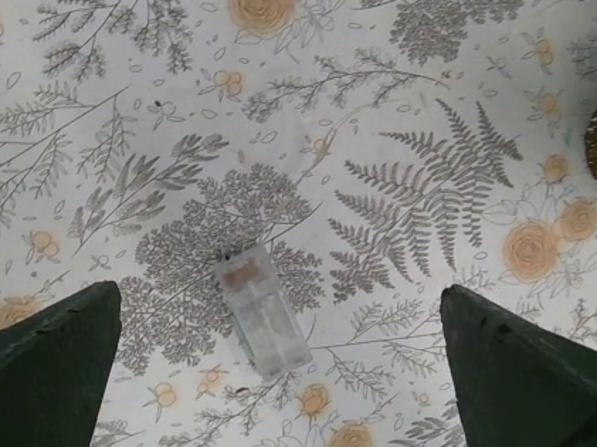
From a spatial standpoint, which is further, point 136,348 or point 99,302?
point 136,348

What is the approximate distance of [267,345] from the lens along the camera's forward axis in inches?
12.83

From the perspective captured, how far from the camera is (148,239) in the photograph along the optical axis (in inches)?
12.94

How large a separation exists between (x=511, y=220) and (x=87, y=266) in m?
0.271

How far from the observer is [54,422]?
10.6 cm

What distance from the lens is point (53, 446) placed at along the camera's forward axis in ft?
0.346

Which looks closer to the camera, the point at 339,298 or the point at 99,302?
the point at 99,302

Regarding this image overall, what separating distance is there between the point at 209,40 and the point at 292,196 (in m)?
0.106

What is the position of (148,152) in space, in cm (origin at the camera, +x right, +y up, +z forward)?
(-8.9, 4.2, 32.5)

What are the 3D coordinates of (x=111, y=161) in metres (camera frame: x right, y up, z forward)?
(-0.110, 0.037, 0.322)

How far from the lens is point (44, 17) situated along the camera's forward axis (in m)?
0.311

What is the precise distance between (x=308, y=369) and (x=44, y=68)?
0.240 m

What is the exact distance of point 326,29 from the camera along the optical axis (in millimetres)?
339

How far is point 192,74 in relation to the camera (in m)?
0.327

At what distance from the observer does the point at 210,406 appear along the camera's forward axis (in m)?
0.342

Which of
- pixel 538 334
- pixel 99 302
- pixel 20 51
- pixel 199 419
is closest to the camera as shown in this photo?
pixel 538 334

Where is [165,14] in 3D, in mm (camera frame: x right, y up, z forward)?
(-79, 123, 322)

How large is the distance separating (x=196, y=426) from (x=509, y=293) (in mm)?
222

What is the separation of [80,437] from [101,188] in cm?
22.3

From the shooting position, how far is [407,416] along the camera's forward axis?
0.365 m

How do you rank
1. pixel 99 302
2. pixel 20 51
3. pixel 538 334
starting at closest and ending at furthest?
pixel 538 334
pixel 99 302
pixel 20 51

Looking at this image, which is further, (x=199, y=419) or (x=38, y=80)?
(x=199, y=419)

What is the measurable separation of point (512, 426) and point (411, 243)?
0.257m
